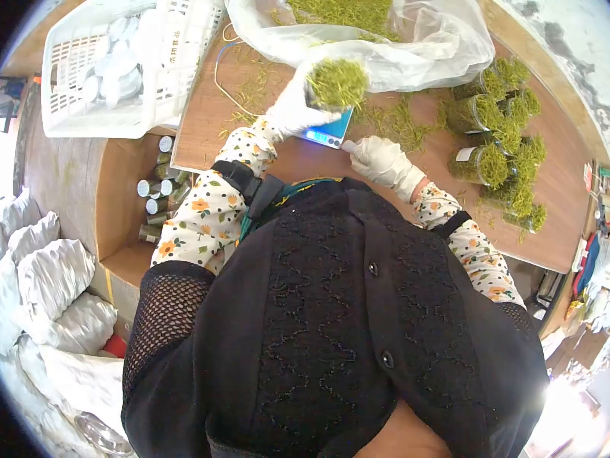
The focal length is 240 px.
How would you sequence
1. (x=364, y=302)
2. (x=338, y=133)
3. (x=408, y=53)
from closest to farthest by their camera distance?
(x=364, y=302)
(x=408, y=53)
(x=338, y=133)

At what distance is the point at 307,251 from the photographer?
17.9 centimetres

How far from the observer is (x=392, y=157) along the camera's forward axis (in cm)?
38.2

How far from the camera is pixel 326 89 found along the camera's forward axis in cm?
29.4

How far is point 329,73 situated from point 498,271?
1.245 ft

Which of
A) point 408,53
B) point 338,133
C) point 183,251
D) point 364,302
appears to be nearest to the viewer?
point 364,302

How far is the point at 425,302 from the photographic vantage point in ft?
0.521

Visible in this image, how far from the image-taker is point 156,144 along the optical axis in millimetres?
998

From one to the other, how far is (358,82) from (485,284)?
33.8 centimetres

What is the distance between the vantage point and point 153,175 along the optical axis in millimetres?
1068

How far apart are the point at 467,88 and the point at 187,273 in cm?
65.5

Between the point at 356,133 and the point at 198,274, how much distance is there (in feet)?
1.363

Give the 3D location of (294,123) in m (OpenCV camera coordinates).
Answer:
(-0.017, -0.157, 0.328)

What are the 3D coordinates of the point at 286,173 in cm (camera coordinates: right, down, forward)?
(-4.0, -11.5, 47.7)

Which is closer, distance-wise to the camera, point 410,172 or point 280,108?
point 280,108

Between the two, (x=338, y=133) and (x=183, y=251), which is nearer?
(x=183, y=251)

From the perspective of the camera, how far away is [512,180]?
39.3 centimetres

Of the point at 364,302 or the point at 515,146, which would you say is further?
the point at 515,146

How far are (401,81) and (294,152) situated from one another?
25.9 centimetres

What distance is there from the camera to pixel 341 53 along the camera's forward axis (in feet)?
1.090

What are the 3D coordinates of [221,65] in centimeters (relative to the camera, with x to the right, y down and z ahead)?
(-20.0, -37.0, 41.6)

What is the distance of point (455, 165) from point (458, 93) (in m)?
0.199

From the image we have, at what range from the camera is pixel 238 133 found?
1.047ft
